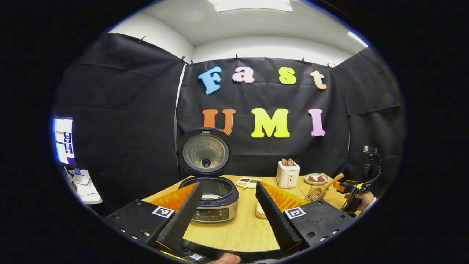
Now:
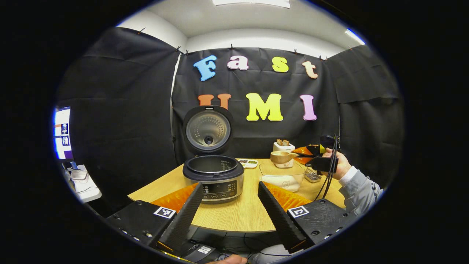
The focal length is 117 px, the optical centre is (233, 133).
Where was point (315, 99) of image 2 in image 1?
[324, 113]
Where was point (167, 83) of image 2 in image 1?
[172, 95]
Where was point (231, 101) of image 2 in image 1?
[236, 116]
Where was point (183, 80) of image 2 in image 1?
[188, 92]
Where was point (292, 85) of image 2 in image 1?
[300, 98]
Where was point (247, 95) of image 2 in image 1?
[252, 110]
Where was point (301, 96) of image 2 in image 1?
[309, 111]
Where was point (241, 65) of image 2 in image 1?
[247, 77]
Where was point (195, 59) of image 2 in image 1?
[200, 70]
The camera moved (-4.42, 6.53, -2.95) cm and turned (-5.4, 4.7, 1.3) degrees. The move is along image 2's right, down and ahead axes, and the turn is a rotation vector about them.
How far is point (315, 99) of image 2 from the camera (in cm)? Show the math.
Match in image 1: (324, 113)
Lens distortion: too large to triangulate
Depth: about 89.7 cm
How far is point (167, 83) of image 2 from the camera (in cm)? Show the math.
Match in image 1: (172, 95)
Lens distortion: too large to triangulate
Depth: about 91.4 cm
